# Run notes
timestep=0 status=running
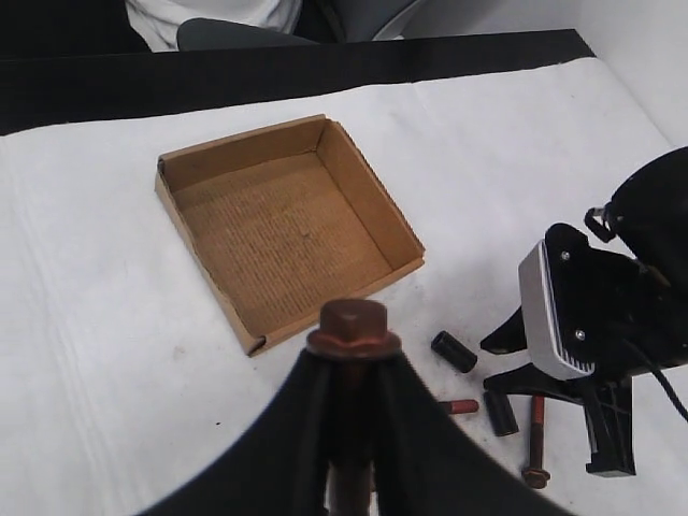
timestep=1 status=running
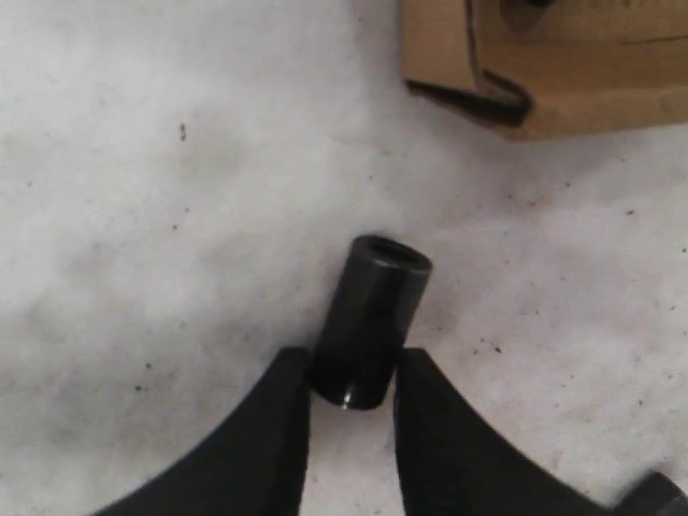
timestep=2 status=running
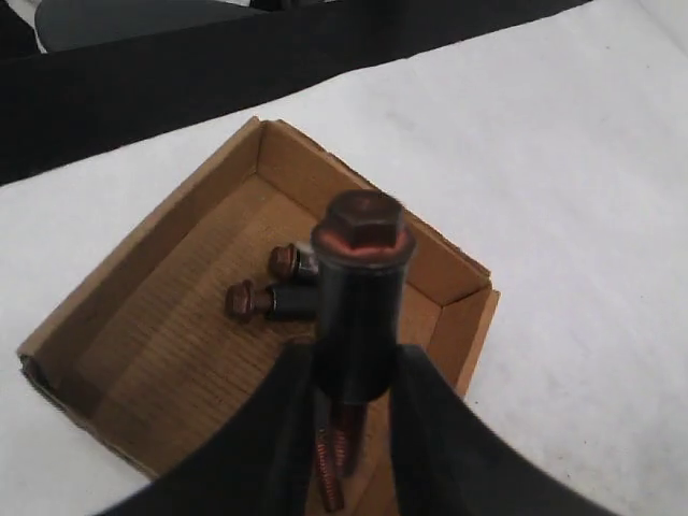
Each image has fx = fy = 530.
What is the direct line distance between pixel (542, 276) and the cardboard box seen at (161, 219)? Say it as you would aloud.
Twenty-four centimetres.
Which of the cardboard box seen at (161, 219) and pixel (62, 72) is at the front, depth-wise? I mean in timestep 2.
The cardboard box seen at (161, 219).
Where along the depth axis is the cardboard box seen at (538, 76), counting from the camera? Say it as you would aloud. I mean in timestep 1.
Eight centimetres.
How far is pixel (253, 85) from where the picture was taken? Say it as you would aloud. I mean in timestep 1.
Ten centimetres.
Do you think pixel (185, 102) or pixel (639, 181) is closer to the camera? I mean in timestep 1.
Pixel (185, 102).
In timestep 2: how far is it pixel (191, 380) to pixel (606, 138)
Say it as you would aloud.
Thirty-nine centimetres.
